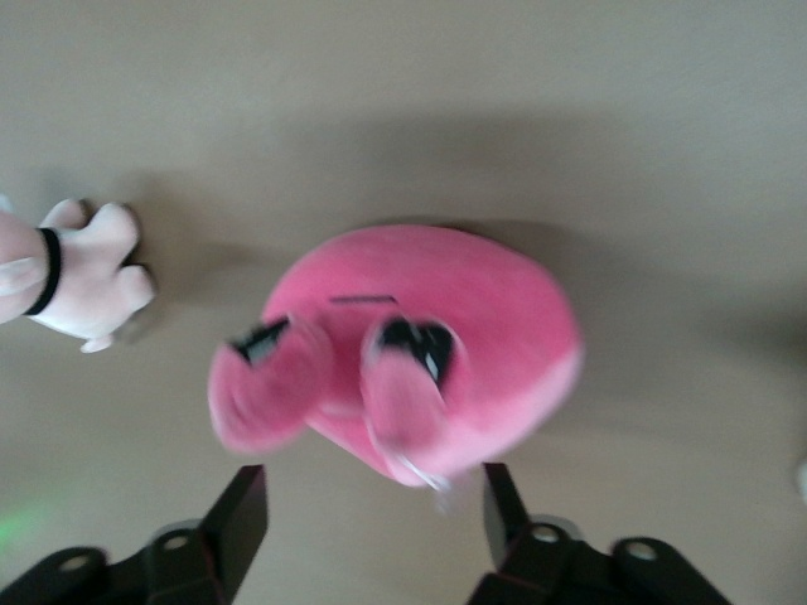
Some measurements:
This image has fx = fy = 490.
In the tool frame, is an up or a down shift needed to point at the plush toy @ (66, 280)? up
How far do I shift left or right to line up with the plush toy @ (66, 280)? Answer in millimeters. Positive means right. -259
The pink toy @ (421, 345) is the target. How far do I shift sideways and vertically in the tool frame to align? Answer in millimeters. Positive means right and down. +16, -45
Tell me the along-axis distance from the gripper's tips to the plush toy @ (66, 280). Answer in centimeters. 23.3
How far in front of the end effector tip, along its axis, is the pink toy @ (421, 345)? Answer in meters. 0.009
